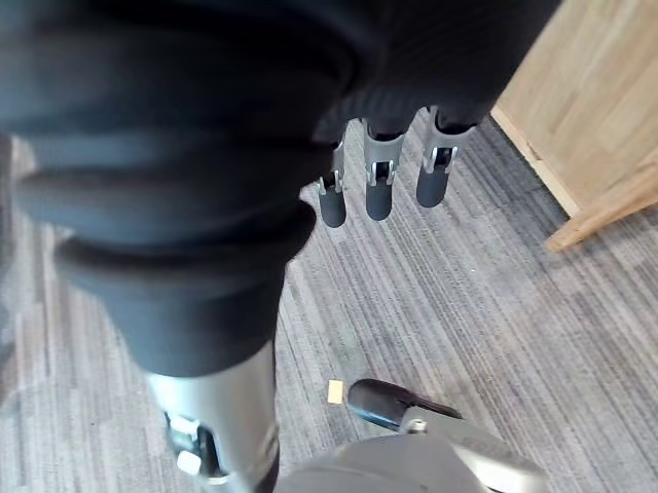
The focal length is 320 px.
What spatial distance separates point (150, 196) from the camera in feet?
0.157

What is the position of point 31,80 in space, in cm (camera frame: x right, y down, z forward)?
(-3.5, -2.3, 4.0)

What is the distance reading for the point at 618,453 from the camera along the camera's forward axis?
46.5cm

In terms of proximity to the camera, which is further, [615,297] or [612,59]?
[615,297]

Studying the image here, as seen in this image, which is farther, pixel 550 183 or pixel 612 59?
pixel 550 183

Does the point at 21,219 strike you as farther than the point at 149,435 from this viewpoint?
Yes

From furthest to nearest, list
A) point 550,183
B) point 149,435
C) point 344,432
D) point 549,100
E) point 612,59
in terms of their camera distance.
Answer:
point 149,435
point 344,432
point 550,183
point 549,100
point 612,59

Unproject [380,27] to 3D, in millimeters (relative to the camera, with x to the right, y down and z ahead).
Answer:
(12, -41, 57)

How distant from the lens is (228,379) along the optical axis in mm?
71

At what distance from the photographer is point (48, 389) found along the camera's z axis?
74.4 centimetres

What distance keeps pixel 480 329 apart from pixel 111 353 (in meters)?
0.762

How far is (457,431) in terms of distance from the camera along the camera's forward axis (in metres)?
0.273

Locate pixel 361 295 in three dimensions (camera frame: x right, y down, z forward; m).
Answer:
(0.093, 0.064, 0.628)

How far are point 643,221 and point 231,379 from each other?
741 millimetres

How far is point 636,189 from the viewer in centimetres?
36.2

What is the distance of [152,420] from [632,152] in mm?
863

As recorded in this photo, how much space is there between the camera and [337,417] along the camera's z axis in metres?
0.586

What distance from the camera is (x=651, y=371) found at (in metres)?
0.481

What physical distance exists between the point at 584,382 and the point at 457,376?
0.600ft

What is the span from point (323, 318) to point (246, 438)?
0.556 metres

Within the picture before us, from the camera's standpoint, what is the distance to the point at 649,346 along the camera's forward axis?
1.609 ft

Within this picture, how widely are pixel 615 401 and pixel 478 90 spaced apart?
2.047 feet

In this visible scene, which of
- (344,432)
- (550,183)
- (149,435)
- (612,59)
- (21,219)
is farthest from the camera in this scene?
(21,219)
